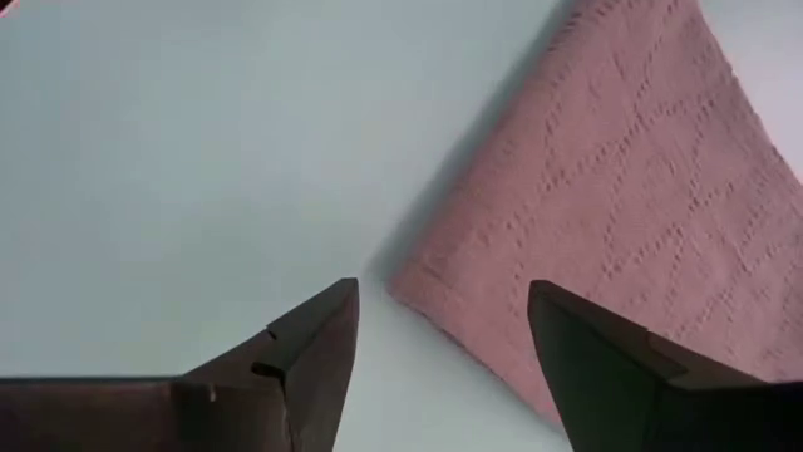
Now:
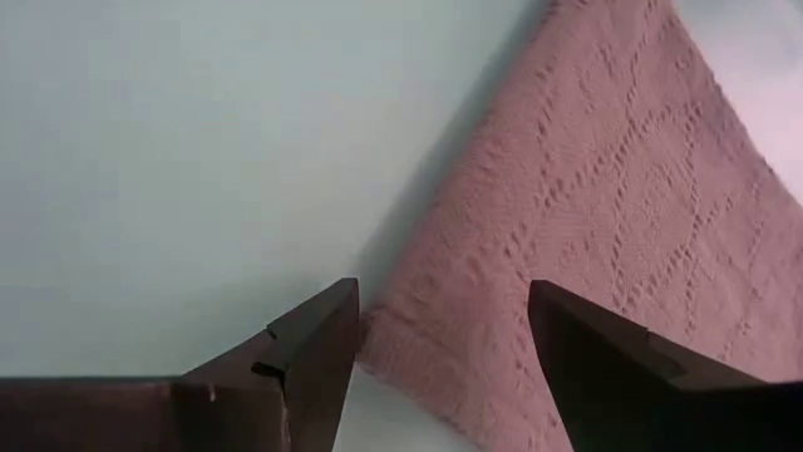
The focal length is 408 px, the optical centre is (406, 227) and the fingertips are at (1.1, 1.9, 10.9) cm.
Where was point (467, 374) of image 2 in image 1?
[472, 309]
